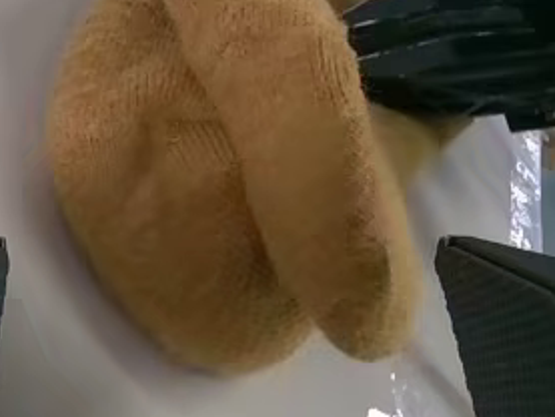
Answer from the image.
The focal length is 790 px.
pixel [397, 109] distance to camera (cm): 21.4
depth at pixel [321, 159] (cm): 11.5
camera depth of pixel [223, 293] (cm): 12.6
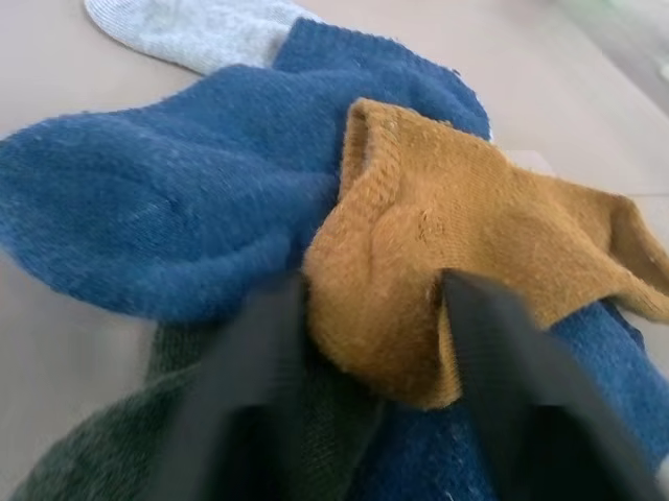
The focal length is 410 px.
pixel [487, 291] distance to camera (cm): 7.6
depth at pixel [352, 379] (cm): 9.1
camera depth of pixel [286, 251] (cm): 10.1
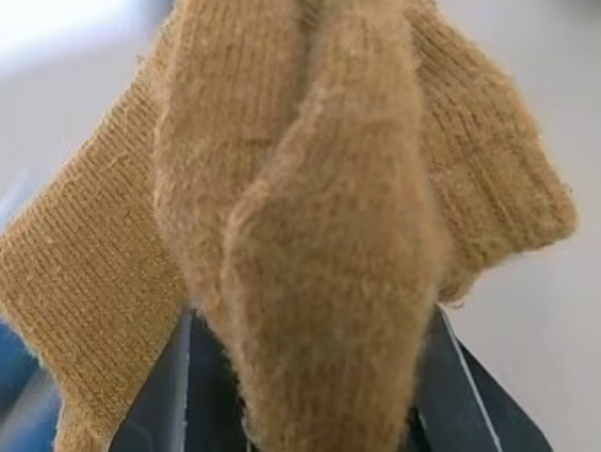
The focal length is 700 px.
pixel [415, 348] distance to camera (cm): 6.3
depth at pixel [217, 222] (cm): 6.6
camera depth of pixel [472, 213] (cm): 8.3
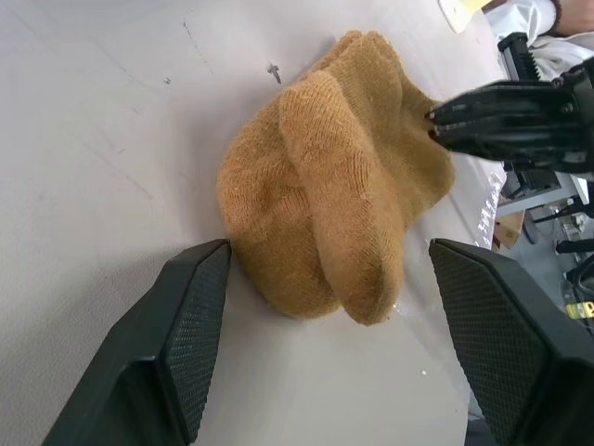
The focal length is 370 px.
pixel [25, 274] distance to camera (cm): 7.3
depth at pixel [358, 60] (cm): 15.5
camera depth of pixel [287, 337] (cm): 11.2
